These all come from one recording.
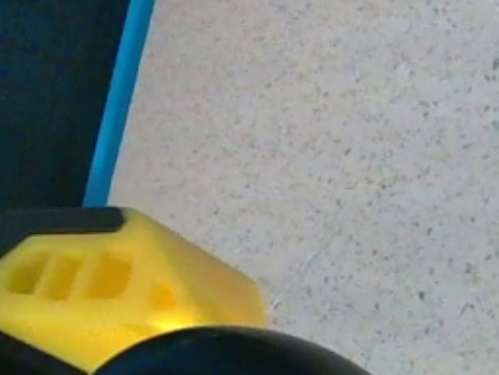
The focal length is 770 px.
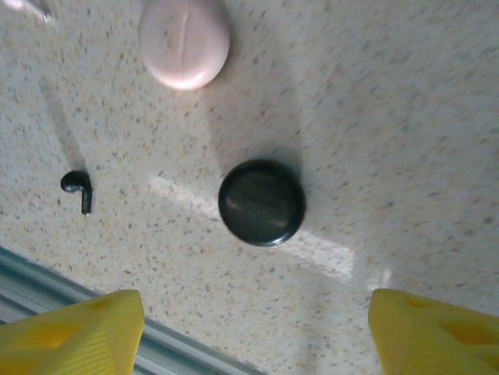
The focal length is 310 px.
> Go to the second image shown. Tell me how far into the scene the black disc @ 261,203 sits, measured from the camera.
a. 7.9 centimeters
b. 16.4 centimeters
b.
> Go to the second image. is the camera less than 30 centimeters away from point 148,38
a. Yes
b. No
a.
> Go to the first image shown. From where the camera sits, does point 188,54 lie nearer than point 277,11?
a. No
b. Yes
a.
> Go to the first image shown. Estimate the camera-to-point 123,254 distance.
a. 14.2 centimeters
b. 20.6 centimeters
a.
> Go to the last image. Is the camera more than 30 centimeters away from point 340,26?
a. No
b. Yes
a.
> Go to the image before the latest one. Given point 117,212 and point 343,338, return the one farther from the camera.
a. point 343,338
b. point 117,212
a.
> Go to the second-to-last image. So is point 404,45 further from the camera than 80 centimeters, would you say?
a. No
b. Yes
a.
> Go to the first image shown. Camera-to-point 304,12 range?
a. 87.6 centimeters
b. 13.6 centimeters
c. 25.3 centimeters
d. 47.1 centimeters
d.
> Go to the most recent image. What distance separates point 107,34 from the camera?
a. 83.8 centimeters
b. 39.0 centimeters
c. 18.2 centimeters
c.
